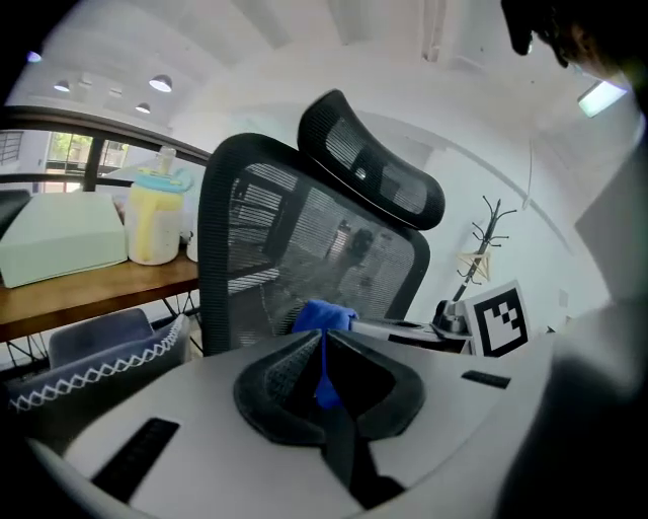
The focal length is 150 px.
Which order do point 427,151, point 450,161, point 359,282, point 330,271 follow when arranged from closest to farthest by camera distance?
point 330,271
point 359,282
point 450,161
point 427,151

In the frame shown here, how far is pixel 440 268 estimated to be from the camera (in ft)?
3.88

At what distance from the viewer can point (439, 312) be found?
0.15m

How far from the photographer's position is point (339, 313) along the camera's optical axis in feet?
0.56

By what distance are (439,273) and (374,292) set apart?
4.145ft

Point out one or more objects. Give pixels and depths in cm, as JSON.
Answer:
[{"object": "headrest", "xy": [375, 167], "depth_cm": 26.6}]

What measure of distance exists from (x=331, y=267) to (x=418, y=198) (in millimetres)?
257

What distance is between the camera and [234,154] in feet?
0.52

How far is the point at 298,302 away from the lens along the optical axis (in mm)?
267

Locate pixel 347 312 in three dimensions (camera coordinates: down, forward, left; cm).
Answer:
(6.5, 17.3, -3.0)

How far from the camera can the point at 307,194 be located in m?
0.23

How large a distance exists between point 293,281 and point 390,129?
194.2 cm

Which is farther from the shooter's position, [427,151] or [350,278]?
[427,151]

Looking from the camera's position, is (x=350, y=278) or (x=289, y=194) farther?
(x=350, y=278)

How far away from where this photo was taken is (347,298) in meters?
0.32

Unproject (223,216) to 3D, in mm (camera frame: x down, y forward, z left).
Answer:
(-52, 172, 126)

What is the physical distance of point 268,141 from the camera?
0.18 m

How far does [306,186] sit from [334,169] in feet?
0.17
